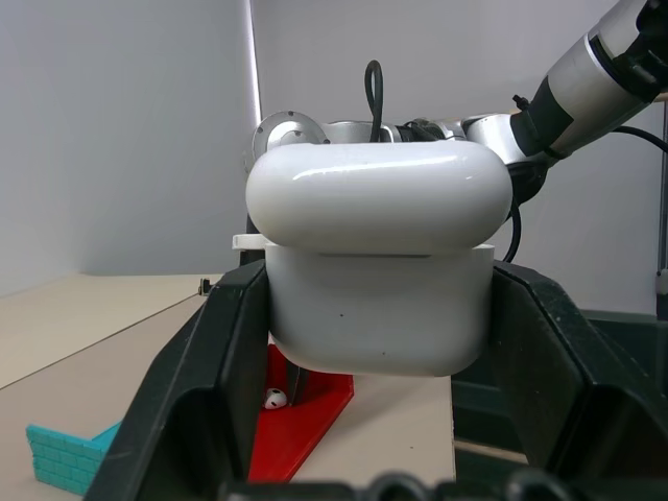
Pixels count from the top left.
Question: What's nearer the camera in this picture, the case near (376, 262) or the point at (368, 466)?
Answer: case near (376, 262)

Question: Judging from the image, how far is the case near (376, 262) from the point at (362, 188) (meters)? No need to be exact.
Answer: 0.02

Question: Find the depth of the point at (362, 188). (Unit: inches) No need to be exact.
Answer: 3

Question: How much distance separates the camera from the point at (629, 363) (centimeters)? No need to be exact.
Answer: 6

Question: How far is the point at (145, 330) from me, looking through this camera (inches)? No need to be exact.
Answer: 19

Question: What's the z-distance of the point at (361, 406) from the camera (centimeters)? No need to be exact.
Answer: 27

